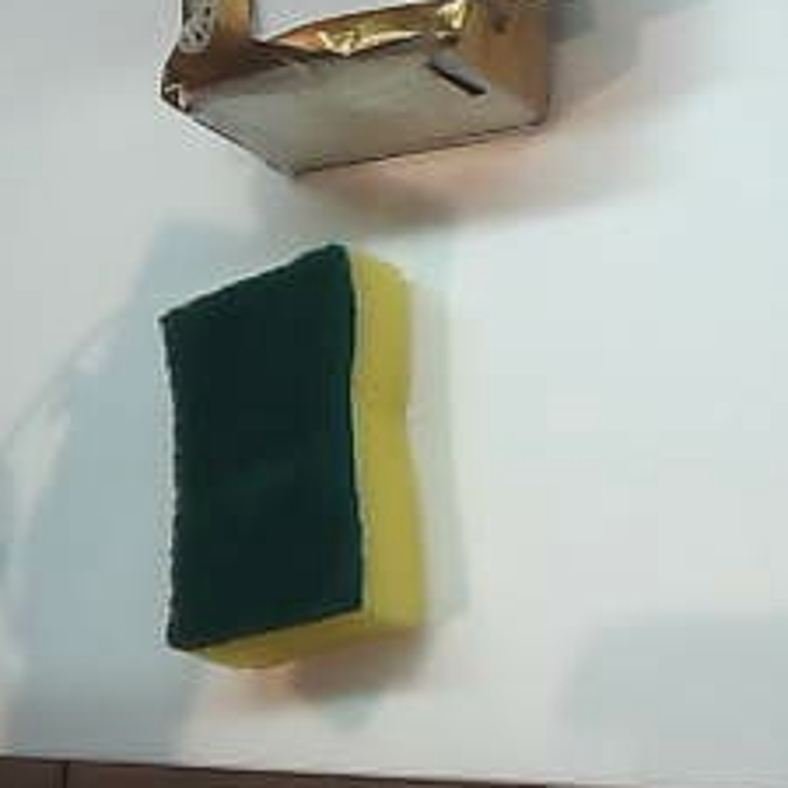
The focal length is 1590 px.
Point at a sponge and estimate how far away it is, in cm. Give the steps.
Position in the image: (292, 464)
Edge pixels: (288, 265), (297, 657)
Span in pixels = √((297 − 288)² + (657 − 265)²) = 392 px
True span ≈ 10.7 cm
Depth = focal length × true span / span in pixels = 1590 × 10.7 / 392 = 43.4 cm
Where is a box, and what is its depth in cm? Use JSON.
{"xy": [443, 71], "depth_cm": 40.6}
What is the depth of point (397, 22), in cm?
39.4
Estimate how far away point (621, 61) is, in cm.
41.9
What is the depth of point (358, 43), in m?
0.40
